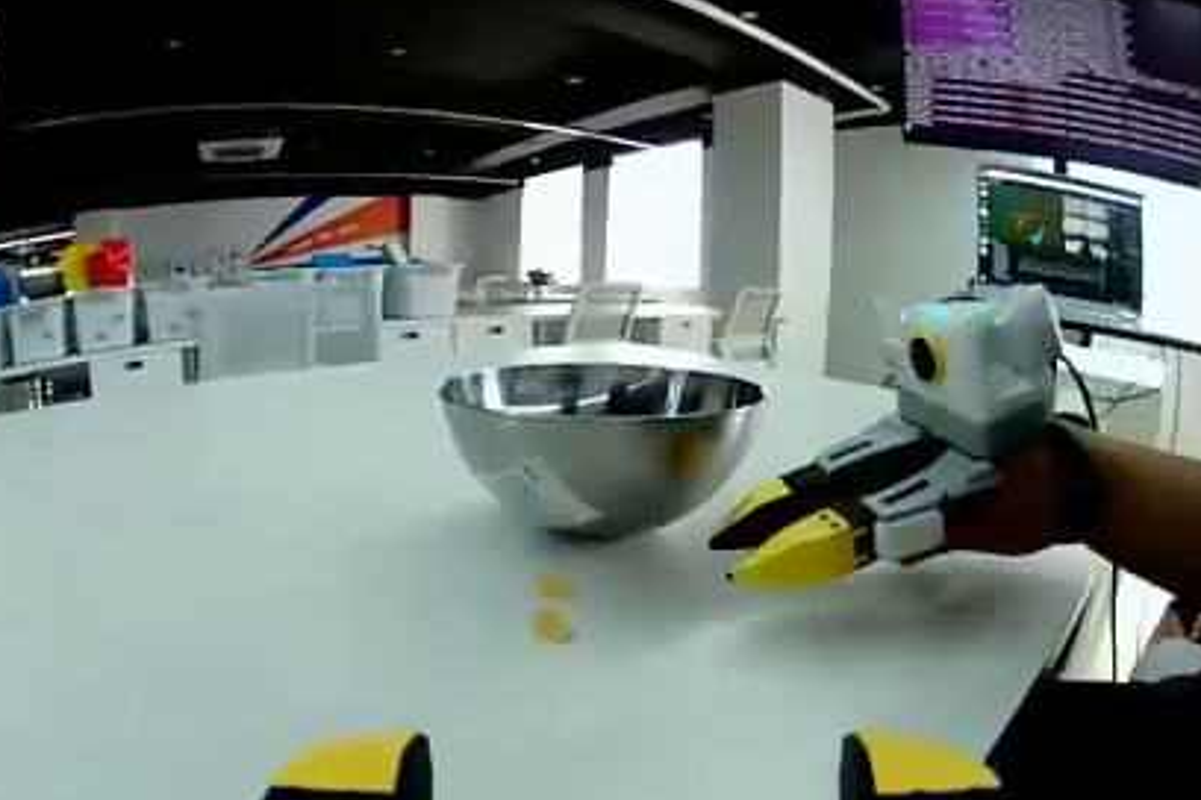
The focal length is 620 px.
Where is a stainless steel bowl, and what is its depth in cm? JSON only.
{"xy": [599, 439], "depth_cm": 30.1}
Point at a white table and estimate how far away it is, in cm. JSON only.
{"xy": [119, 610], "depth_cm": 23.6}
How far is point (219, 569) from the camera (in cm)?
29.9
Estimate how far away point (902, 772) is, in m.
0.082
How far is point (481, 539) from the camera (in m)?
0.371
